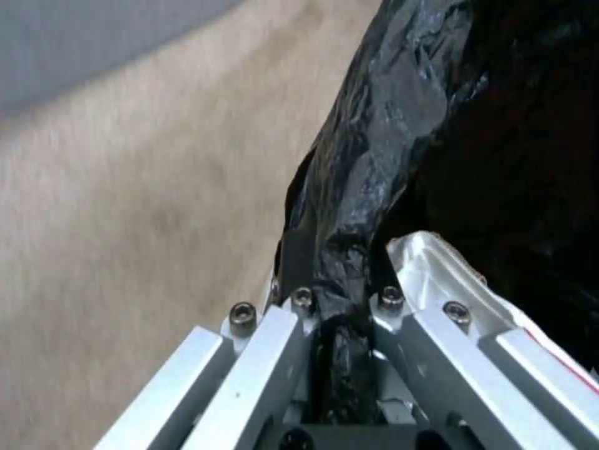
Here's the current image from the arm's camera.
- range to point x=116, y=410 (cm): 32.6
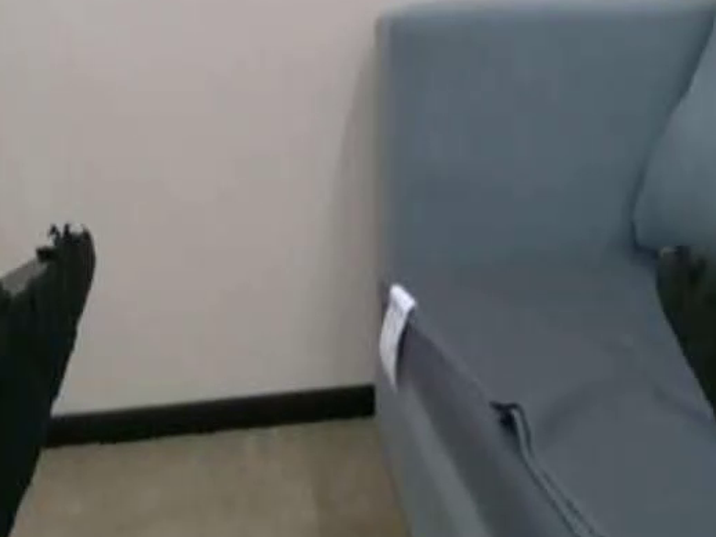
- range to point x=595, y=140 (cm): 107.5
